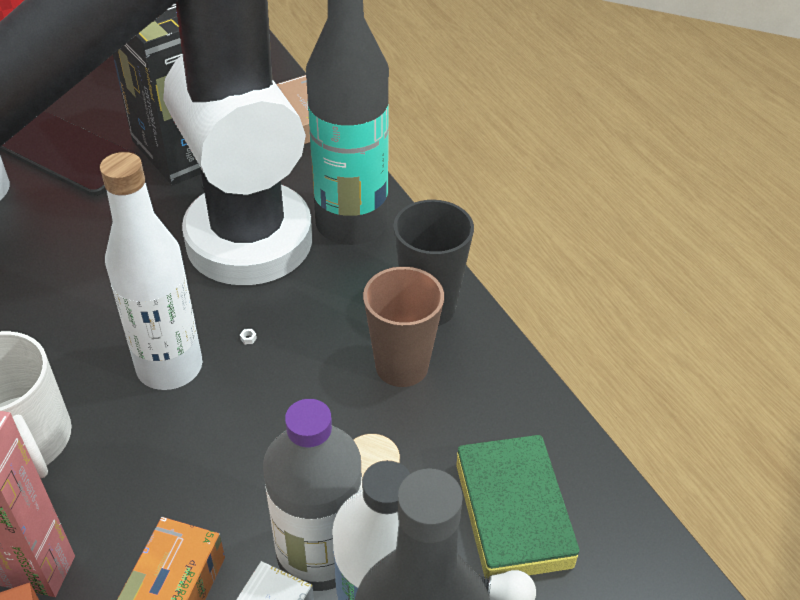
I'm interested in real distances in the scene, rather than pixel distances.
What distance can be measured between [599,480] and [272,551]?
0.900 feet

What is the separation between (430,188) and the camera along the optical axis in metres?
2.504

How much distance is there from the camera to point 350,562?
2.026ft

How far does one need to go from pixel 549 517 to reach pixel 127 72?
625 millimetres

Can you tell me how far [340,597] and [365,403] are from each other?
233 mm

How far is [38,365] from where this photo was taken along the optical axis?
0.829m

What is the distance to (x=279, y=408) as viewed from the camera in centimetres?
86.8

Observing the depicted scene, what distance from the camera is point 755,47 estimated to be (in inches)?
117.12

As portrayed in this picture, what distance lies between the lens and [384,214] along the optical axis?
101.3cm

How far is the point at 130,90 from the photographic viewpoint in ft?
3.430

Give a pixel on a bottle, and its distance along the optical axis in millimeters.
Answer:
[309,490], 659 millimeters

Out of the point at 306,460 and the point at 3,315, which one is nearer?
the point at 306,460

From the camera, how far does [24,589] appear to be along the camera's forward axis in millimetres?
714

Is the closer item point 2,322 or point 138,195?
point 138,195

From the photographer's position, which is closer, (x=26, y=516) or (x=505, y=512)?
(x=26, y=516)

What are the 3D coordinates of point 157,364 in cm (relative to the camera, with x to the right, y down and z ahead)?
(-21.0, 5.6, 85.5)

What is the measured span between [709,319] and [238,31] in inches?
65.05

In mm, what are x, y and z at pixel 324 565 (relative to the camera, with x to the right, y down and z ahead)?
(-55, 194, 723)
